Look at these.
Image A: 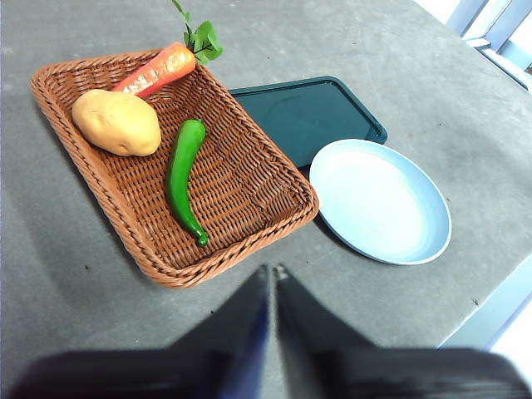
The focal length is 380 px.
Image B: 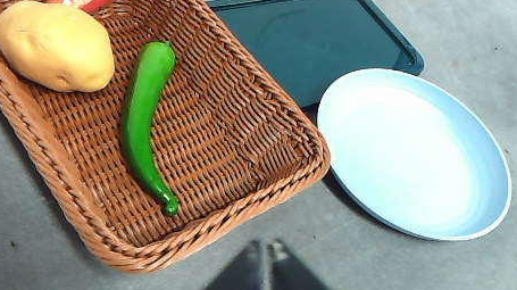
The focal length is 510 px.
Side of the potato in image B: left.
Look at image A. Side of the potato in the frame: left.
